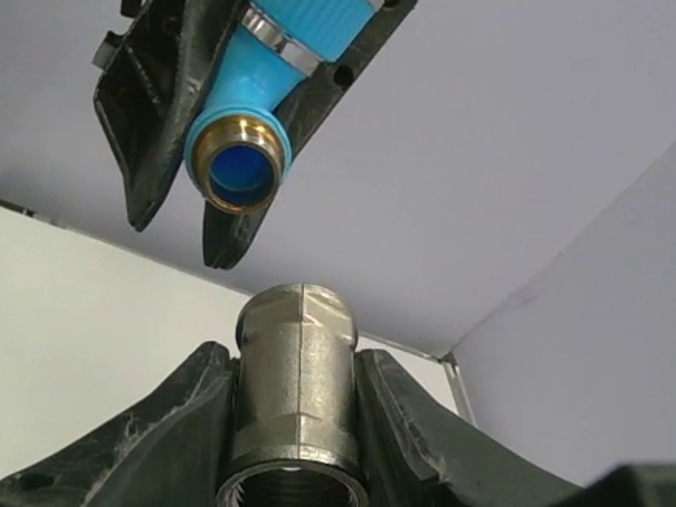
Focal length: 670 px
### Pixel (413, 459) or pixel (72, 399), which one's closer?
Pixel (413, 459)

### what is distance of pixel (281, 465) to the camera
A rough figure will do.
11 cm

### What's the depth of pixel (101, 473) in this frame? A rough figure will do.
8 cm

